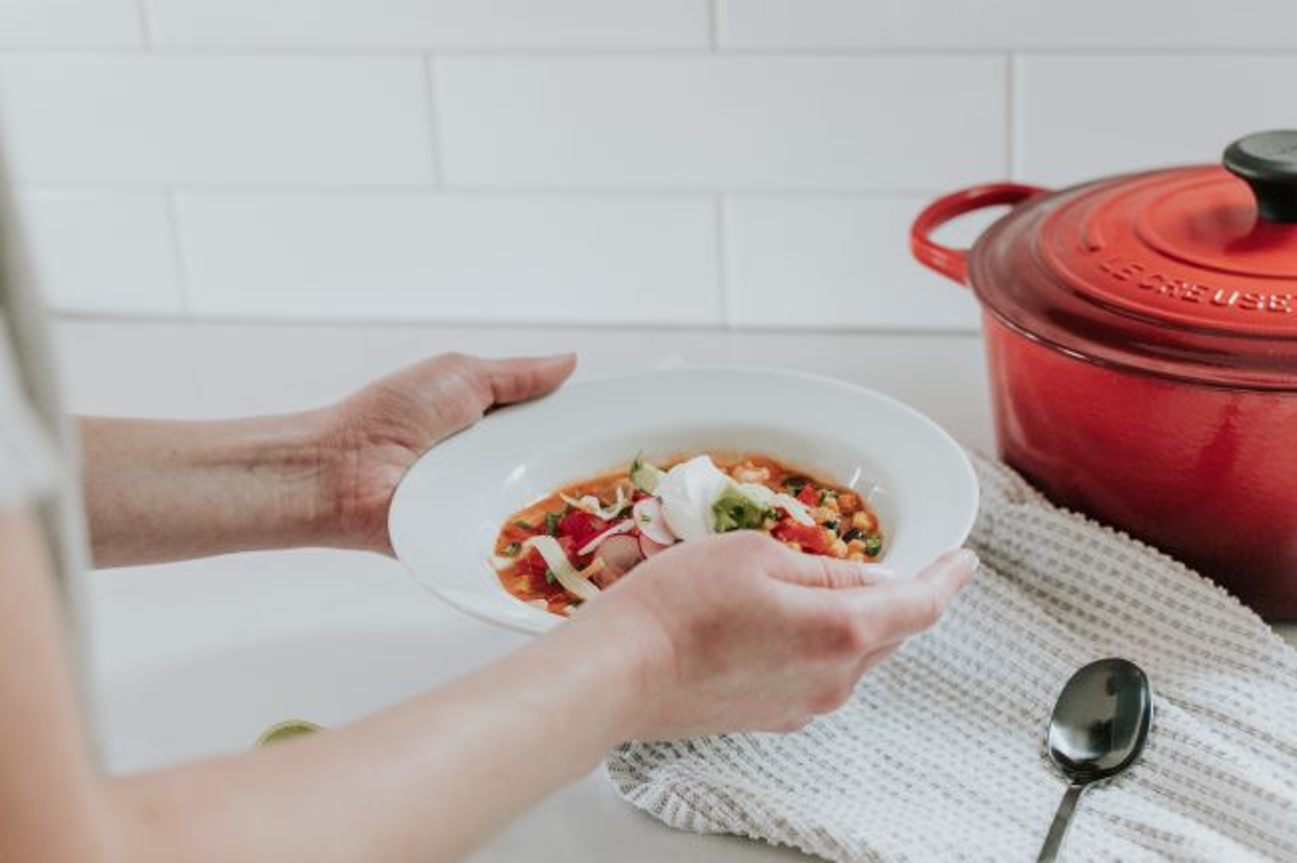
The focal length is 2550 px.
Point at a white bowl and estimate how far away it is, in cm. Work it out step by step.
Position in the image: (666, 428)
Opposite edges: (394, 496), (950, 440)
Apparent size = √((950 − 394)² + (496 − 440)²) = 559 px
Actual size ≈ 25.8 cm
Distance from the camera = focal length × actual size / apparent size = 2550 × 25.8 / 559 = 117.7 cm
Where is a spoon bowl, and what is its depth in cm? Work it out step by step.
Position in the image: (1100, 720)
Opposite edges: (1072, 782), (1128, 662)
Apparent size = √((1128 − 1072)² + (782 − 662)²) = 132 px
Actual size ≈ 5.4 cm
Distance from the camera = focal length × actual size / apparent size = 2550 × 5.4 / 132 = 104.3 cm
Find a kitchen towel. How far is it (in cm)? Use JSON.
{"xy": [1152, 844], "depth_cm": 99.2}
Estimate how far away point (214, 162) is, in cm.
148.5
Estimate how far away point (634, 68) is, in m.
1.408
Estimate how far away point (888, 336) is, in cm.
146.3
